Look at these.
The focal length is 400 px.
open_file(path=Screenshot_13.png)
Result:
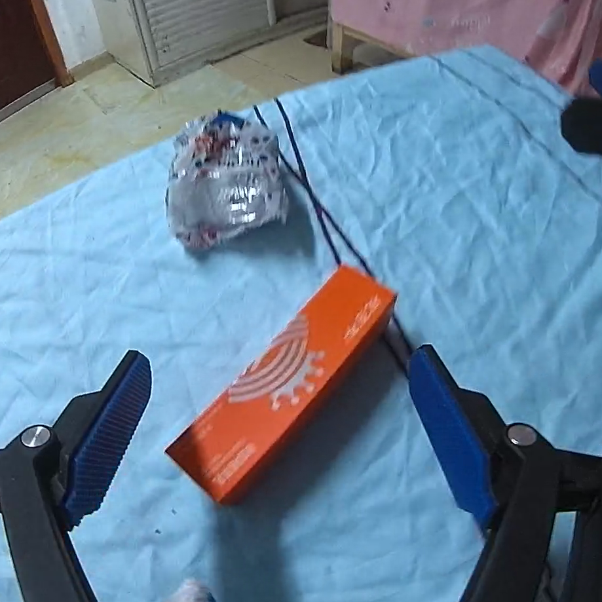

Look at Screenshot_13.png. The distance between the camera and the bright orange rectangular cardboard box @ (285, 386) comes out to 4.6 inches.
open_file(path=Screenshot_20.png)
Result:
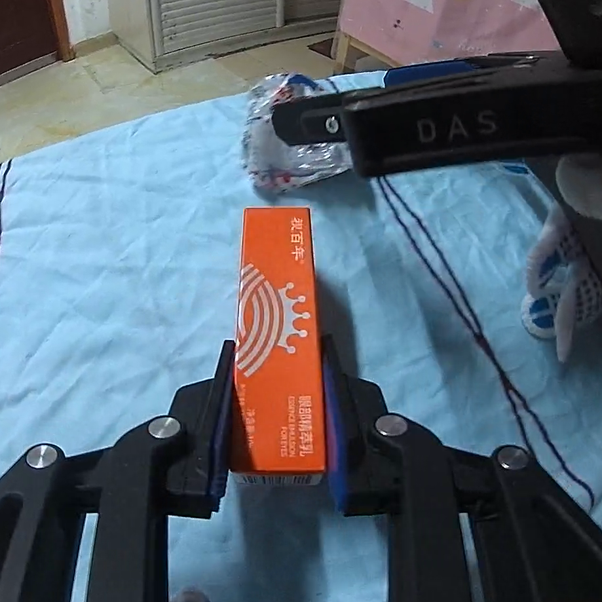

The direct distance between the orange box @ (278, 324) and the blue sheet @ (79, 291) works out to 3.6 inches.
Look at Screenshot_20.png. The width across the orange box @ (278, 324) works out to 0.9 inches.
